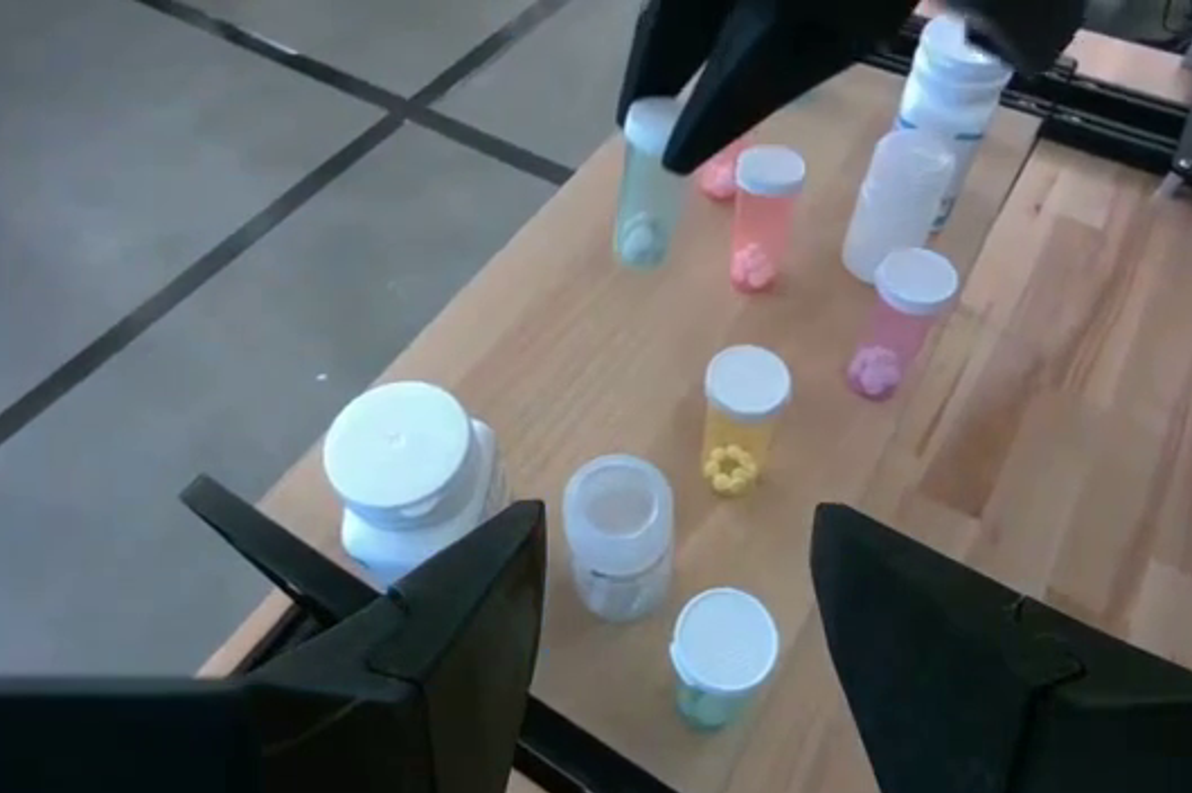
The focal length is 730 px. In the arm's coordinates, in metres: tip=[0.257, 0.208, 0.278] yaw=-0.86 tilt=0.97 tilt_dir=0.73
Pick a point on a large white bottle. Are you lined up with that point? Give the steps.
Large white bottle: pixel (402, 460)
Spot straight below the gripper: (680, 697)
Offset right in the picture ≈ -0.071 m
Offset up in the picture ≈ 0.052 m
Picture right, in the arm's axes = (cos(yaw), sin(yaw)) = (cos(-0.86), sin(-0.86)) = (0.652, -0.758)
Picture up, in the arm's axes = (-sin(yaw), cos(yaw)) = (0.758, 0.652)
Move = offset right × picture right + offset up × picture up = -0.071 × (0.652, -0.758) + 0.052 × (0.758, 0.652) = (-0.007, 0.088) m
Goal = tip + move = (0.257, 0.208) + (-0.007, 0.088) = (0.250, 0.296) m
Length of the move = √((-0.007)² + 0.088²) = 0.088 m
Lined up (within 0.02 m)? 0.088 ≥ 0.02, so no
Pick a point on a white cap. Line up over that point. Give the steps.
White cap: pixel (652, 125)
Spot straight below the gripper: (680, 697)
Offset right in the picture ≈ -0.003 m
Offset up in the picture ≈ 0.170 m
Picture right, in the arm's axes = (cos(yaw), sin(yaw)) = (cos(-0.86), sin(-0.86)) = (0.652, -0.758)
Picture up, in the arm's axes = (-sin(yaw), cos(yaw)) = (0.758, 0.652)
Move = offset right × picture right + offset up × picture up = -0.003 × (0.652, -0.758) + 0.170 × (0.758, 0.652) = (0.127, 0.113) m
Goal = tip + move = (0.257, 0.208) + (0.127, 0.113) = (0.384, 0.321) m
Length of the move = √(0.127² + 0.113²) = 0.170 m
Lined up to begin with (within 0.02 m)? 0.170 ≥ 0.02, so no
